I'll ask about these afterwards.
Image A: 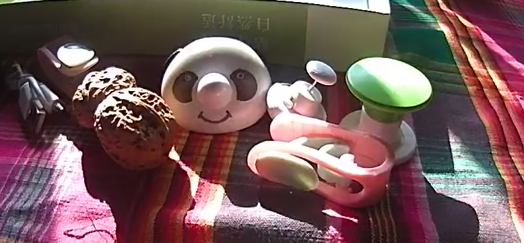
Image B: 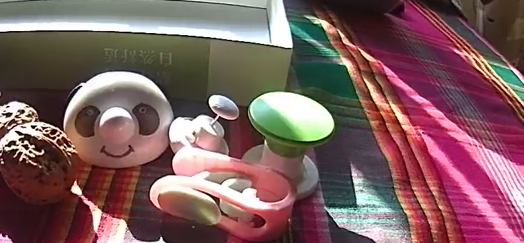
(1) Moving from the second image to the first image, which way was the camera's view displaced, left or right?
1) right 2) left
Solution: 2
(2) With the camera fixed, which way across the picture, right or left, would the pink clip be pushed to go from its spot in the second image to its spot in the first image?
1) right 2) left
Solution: 1
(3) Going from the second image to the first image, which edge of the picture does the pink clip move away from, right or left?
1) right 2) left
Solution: 2
